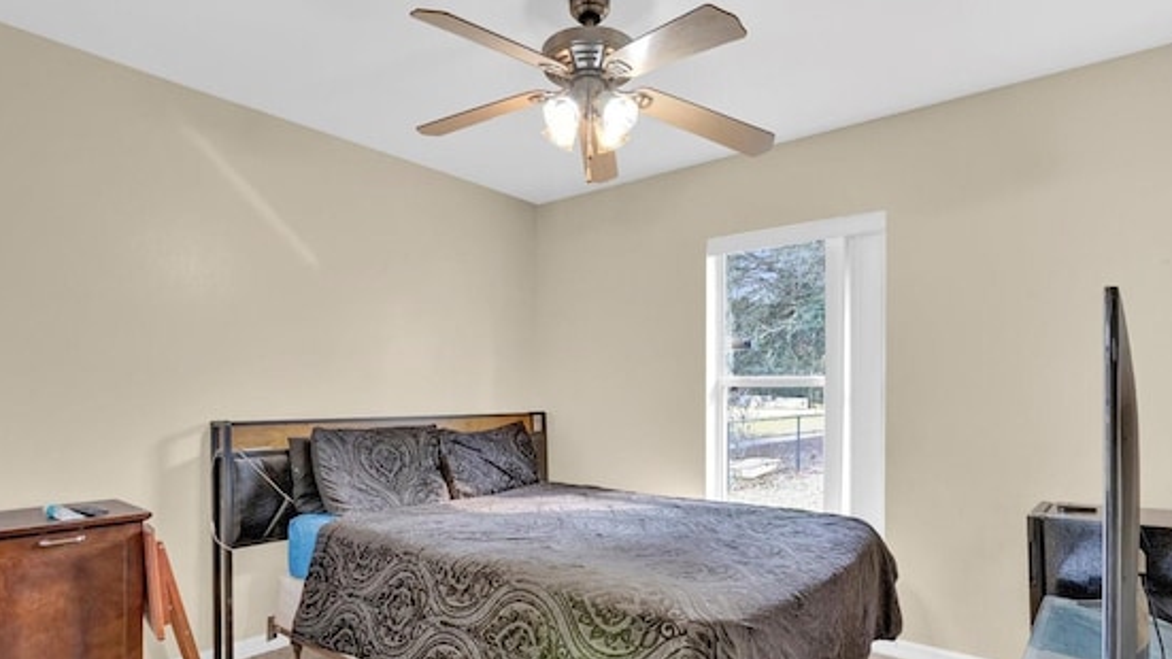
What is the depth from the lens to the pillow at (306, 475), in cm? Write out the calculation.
Opposite edges: (293, 437), (311, 514)
Actual span across the view ≈ 35.9 cm
Apparent span = √((311 − 293)² + (514 − 437)²) = 79 px
Focal length ≈ 680 px
Depth = focal length × actual span ÷ apparent span = 680 × 35.9 ÷ 79 = 309.0 cm
